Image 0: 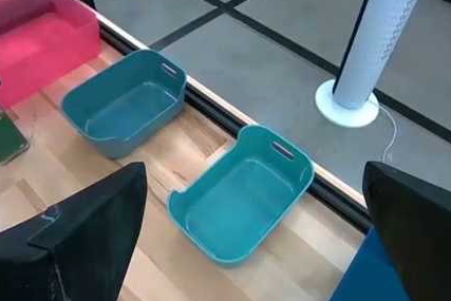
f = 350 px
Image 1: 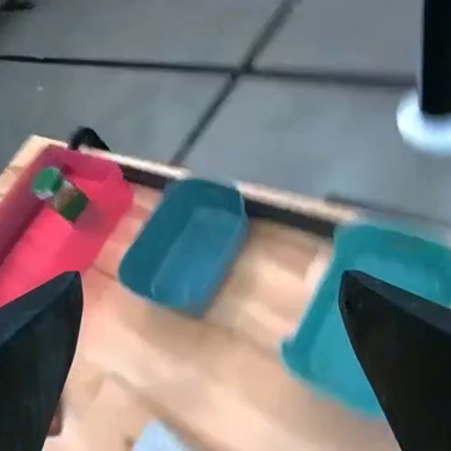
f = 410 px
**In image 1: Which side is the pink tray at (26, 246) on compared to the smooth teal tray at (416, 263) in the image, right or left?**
Left

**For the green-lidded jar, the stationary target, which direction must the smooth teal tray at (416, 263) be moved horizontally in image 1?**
Left

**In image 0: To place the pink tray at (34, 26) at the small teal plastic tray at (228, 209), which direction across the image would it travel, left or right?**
Right

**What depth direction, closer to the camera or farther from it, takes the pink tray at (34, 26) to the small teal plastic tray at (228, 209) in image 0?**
Closer

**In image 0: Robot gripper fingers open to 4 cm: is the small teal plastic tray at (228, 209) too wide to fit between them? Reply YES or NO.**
YES

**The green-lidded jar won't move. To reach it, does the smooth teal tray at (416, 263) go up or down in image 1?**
Up

